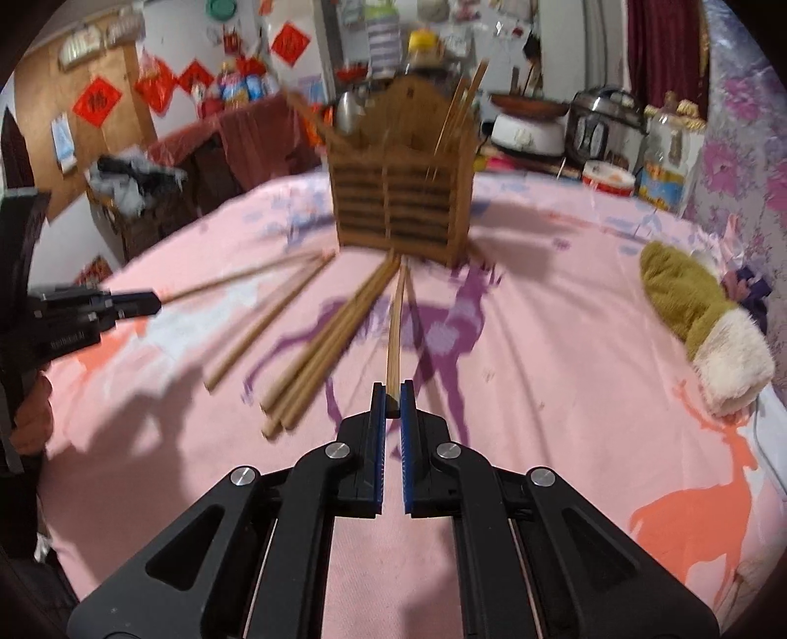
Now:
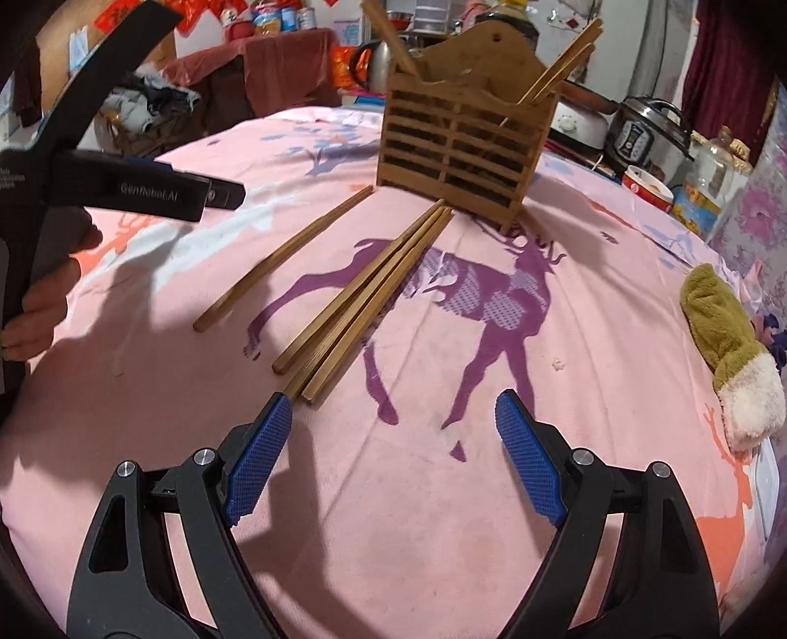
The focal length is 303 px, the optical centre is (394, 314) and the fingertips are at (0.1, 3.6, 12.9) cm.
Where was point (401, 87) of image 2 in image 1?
[338, 161]
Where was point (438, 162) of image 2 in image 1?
[382, 221]
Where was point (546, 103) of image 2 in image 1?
[456, 147]
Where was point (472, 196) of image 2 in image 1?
[416, 243]
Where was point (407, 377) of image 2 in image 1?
[356, 403]
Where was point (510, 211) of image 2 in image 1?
[450, 249]
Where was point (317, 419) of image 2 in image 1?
[293, 440]
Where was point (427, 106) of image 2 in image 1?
[362, 174]
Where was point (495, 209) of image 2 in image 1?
[437, 250]
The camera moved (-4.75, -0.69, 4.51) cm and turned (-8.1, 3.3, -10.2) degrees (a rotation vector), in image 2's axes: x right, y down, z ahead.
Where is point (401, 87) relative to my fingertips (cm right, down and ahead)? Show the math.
Match in image 1: (338, 161)
Lens distortion: too large to triangulate
Depth ≈ 21.2 cm
Right of the camera ≈ 0.7 cm
Down from the camera ≈ -20.0 cm
Offset = (right, down, depth) - fingertips = (0.7, -20.0, 21.2) - (0.1, 3.6, 12.9) = (0.6, -23.6, 8.3) cm
Would closing now pinch that exact spot? no
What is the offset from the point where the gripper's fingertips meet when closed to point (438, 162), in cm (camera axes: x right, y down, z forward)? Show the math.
Match in image 1: (382, 221)
Lens distortion: too large to triangulate
Depth ≈ 24.4 cm
Right of the camera ≈ 4.0 cm
Down from the camera ≈ -13.5 cm
Offset = (right, down, depth) - fingertips = (4.0, -13.5, 24.4) - (0.1, 3.6, 12.9) = (3.9, -17.1, 11.5) cm
Would closing now pinch that exact spot? no
